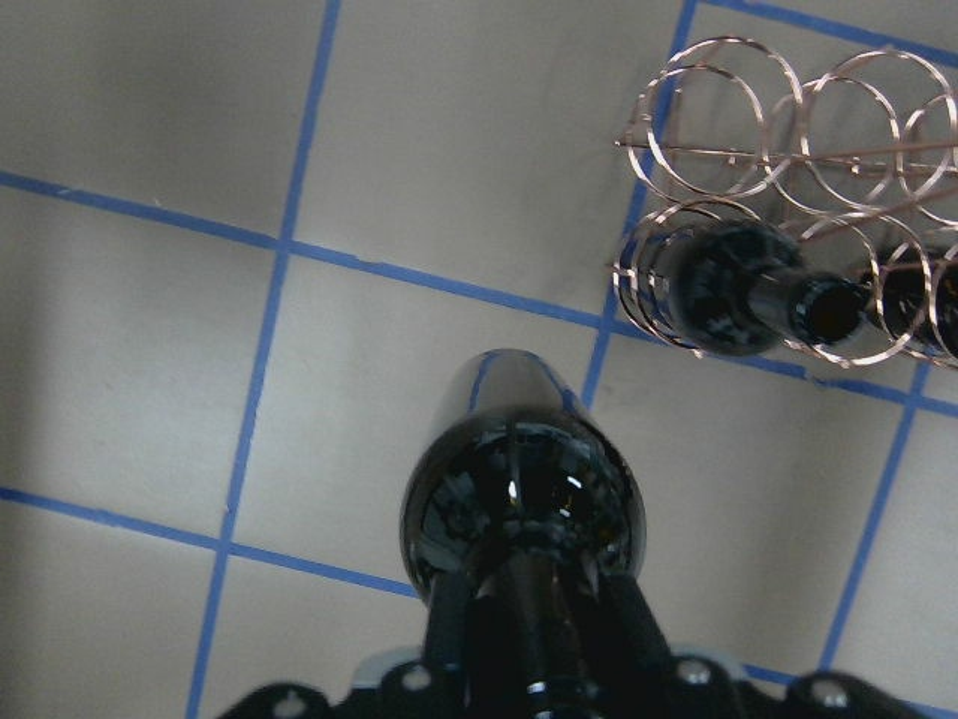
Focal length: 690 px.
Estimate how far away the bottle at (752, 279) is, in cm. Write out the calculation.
True size ≈ 6.7 cm
Edge pixels: (752, 220), (752, 354)
Size in the image = 354 - 220 = 134 px
Distance = focal length * true size / size in the image = 690 * 6.7 / 134 = 34.5 cm
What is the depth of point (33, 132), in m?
0.501
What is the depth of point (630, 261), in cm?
47.1
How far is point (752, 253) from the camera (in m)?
0.340
